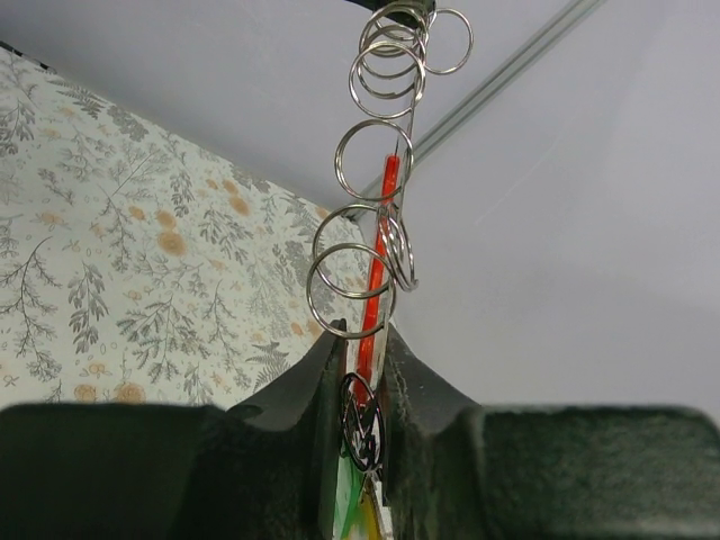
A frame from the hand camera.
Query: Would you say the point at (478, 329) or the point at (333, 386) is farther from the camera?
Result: point at (478, 329)
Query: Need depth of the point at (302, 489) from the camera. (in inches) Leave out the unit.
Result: 2.7
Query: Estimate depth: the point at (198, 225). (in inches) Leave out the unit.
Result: 24.5
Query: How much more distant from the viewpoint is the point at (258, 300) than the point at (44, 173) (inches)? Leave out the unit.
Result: 5.4
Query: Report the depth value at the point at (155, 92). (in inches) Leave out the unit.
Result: 28.2
